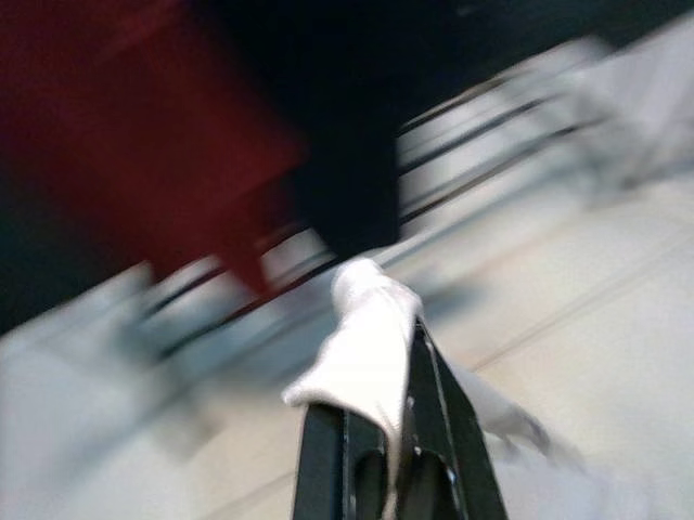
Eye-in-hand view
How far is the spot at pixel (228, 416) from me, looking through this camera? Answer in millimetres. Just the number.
821
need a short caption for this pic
Gripper holding white cloth, blurred background
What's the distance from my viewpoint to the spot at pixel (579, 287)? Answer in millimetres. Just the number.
844
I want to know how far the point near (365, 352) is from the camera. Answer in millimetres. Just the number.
79
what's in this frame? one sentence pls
A black gripper holds a piece of white cloth, with dark red and black fabric hanging near a metal rack over a pale tiled floor, all blurred by motion.
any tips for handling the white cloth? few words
Keep it pinched, avoid snagging it
